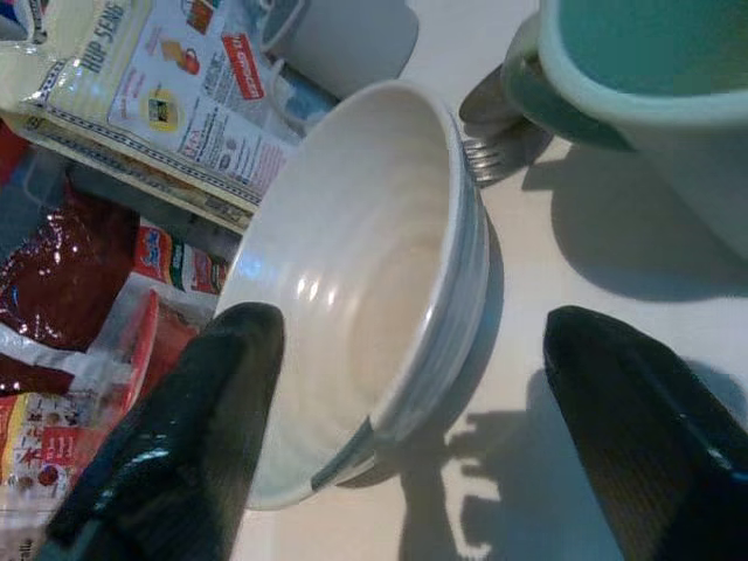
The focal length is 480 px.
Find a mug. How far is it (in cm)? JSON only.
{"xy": [348, 46], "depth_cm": 30.8}
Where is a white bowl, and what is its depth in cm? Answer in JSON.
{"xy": [365, 242], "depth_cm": 24.1}
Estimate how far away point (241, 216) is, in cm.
37.3
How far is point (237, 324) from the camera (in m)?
0.087
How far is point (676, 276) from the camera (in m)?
0.136
